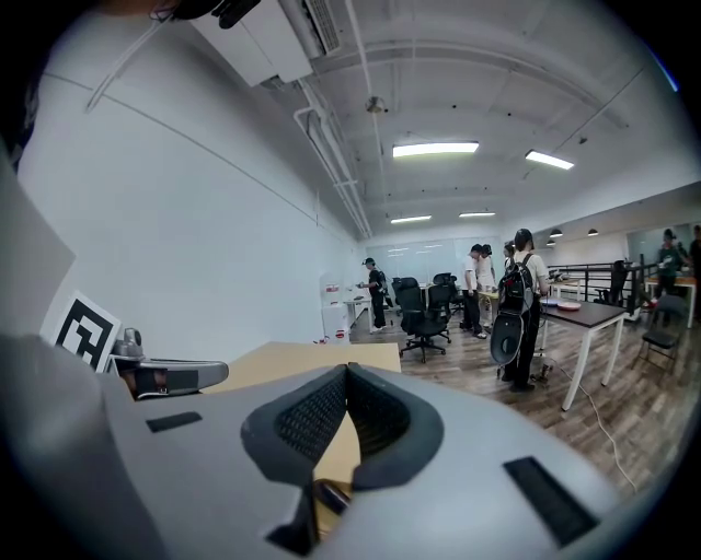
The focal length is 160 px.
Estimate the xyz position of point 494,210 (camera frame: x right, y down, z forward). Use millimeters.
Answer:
(4161, -2063, 3612)

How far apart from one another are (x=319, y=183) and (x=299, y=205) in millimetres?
898

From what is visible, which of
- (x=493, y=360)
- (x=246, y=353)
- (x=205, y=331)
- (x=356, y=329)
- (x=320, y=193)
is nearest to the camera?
(x=205, y=331)

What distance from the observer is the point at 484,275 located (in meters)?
2.458

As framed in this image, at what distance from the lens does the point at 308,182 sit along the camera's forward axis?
78.62 inches

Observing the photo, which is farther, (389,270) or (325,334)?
(389,270)

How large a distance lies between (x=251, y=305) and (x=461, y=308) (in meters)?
4.364

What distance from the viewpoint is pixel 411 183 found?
3.477 meters

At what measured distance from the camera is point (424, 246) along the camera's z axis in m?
4.302

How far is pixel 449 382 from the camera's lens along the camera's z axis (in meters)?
1.353

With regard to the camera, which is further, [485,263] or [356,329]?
[356,329]

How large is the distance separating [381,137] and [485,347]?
3540 mm

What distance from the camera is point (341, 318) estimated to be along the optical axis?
7.105ft

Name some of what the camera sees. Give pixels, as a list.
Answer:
- eggplant (334,499)

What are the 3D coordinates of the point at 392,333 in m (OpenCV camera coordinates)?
(0.820, 0.983, 3.028)

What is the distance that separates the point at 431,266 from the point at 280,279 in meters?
4.101

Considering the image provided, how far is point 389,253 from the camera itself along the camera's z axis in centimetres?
456.6

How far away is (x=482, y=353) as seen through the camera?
169.7 cm
